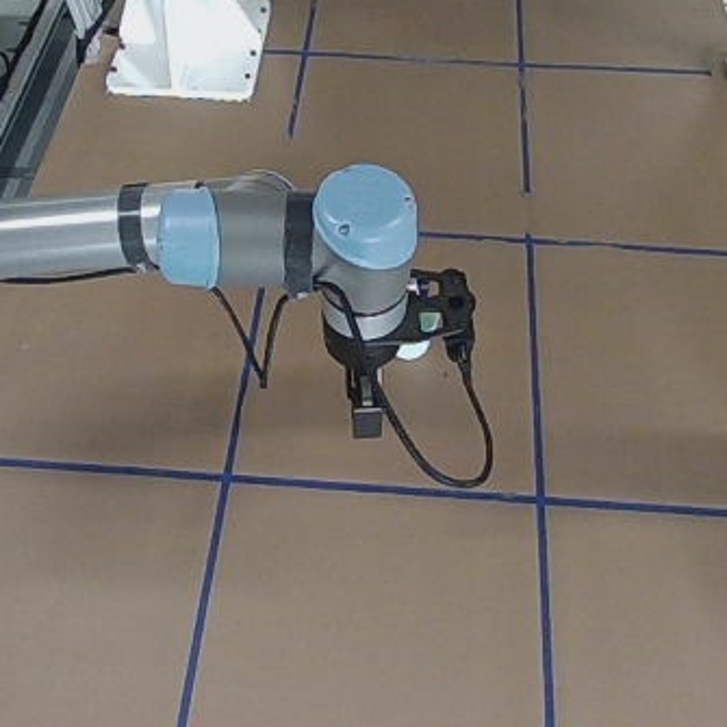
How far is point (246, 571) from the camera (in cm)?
95.8
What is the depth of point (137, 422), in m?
1.07
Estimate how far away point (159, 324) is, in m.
1.15
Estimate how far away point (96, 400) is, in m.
1.09
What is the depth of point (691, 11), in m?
1.56
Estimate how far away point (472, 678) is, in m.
0.89
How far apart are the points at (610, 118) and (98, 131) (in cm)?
88.2
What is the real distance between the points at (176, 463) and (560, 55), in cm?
98.2
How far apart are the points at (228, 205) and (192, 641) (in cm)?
58.2
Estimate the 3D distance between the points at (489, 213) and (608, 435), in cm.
39.0
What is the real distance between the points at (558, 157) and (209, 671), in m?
0.91
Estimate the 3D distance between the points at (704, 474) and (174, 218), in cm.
78.2
